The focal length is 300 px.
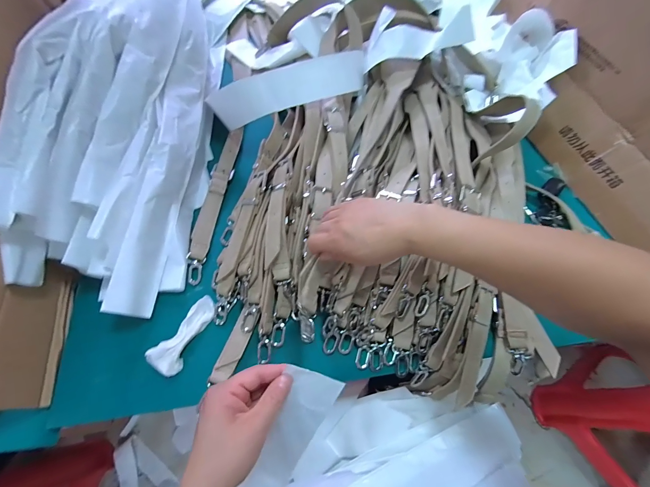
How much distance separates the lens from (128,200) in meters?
0.383

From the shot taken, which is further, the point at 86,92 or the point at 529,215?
the point at 529,215

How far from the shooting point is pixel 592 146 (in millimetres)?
546

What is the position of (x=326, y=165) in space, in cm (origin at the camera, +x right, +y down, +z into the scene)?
(0.3, -11.9, 45.3)

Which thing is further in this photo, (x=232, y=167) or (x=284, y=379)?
(x=232, y=167)

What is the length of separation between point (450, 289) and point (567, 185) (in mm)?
397

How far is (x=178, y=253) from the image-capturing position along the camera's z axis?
41.5 centimetres

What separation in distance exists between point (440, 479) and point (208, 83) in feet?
2.531

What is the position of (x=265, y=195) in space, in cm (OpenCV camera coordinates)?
(-8.4, -6.8, 42.0)

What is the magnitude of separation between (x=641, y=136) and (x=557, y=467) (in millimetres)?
1002

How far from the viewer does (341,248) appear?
328 millimetres

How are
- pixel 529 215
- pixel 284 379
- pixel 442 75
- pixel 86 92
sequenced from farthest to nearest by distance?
pixel 442 75
pixel 529 215
pixel 86 92
pixel 284 379

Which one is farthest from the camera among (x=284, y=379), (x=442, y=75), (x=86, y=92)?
(x=442, y=75)

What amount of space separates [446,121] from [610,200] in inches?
12.67

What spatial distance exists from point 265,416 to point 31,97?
1.411 ft

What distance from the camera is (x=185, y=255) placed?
42.0cm

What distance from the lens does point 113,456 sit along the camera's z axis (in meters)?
0.890

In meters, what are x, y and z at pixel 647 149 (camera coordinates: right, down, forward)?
(0.549, -0.160, 0.506)

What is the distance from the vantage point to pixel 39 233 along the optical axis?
32.2cm

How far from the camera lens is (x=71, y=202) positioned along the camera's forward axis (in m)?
0.356

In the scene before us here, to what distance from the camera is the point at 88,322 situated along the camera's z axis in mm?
376

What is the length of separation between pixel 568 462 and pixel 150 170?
143.2cm
